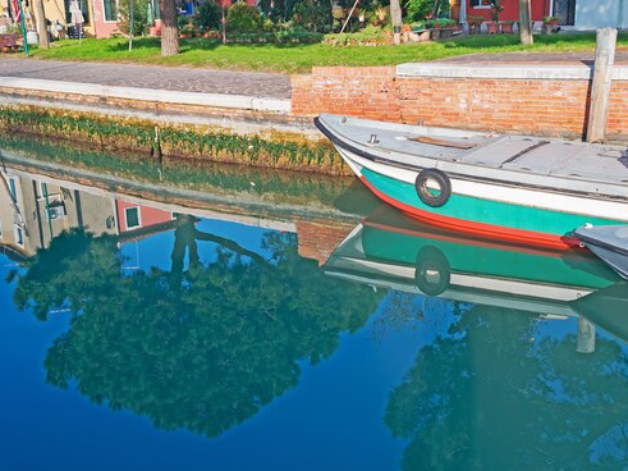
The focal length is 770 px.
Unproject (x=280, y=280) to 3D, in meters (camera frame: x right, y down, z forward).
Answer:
(-0.42, 0.58, 9.86)

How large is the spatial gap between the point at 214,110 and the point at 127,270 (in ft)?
15.9

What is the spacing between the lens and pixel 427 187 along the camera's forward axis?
10230 mm

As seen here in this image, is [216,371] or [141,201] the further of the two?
[141,201]

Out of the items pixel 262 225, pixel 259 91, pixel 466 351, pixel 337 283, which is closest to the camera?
pixel 466 351

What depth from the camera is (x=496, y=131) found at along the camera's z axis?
11633 mm

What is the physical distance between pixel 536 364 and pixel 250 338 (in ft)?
9.77

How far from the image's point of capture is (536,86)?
36.6ft

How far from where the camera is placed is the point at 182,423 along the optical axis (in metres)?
6.70

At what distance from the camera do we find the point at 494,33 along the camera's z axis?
22322mm

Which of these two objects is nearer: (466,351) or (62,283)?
(466,351)

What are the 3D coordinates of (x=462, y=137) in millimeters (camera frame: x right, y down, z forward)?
(2218, -1462, 11412)

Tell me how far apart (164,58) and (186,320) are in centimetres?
1357

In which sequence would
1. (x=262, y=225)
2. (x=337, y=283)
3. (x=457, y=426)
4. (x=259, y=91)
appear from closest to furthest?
1. (x=457, y=426)
2. (x=337, y=283)
3. (x=262, y=225)
4. (x=259, y=91)

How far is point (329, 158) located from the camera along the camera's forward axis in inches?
519

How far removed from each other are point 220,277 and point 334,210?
2.74 metres

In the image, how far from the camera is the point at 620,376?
7.19m

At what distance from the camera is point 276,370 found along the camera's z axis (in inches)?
298

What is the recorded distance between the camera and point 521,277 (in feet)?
30.6

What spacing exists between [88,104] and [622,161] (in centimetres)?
1116

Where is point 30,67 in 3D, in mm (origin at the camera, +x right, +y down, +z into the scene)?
(-8129, -4820, 22310)

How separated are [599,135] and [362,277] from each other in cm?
398

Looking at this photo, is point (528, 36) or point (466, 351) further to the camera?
point (528, 36)
